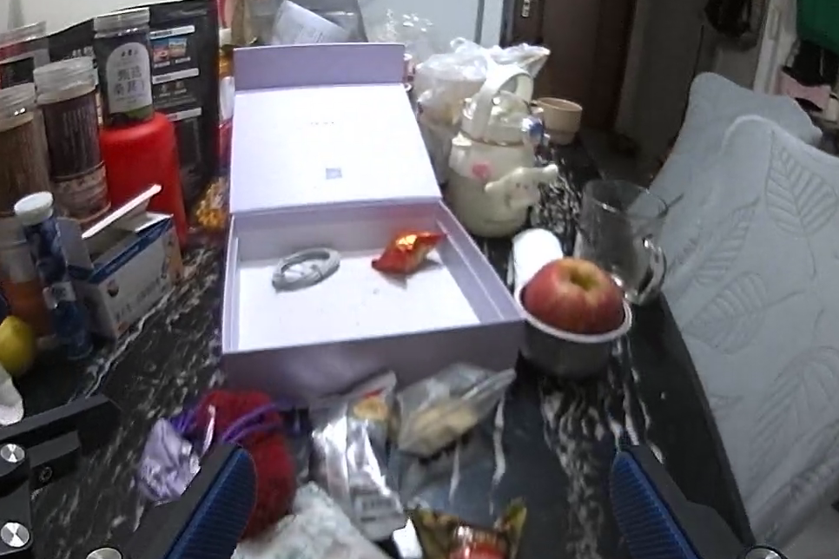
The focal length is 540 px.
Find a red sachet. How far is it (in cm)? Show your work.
Position in the image: (406, 251)
Edges: (386, 275), (427, 231)
Size in the image = √((427 - 386)² + (275 - 231)²) = 60 px
Physical size ≈ 6.0 cm
Distance = focal length × physical size / size in the image = 540 × 6.0 / 60 = 54.0 cm
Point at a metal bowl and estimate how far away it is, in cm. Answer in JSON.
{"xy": [570, 355], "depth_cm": 39.6}
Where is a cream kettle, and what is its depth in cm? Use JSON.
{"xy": [496, 161], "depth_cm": 55.4}
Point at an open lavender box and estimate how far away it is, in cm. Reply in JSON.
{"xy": [357, 351], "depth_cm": 36.5}
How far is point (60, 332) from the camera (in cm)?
37.3
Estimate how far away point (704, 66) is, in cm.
261.0
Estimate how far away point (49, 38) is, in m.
0.432
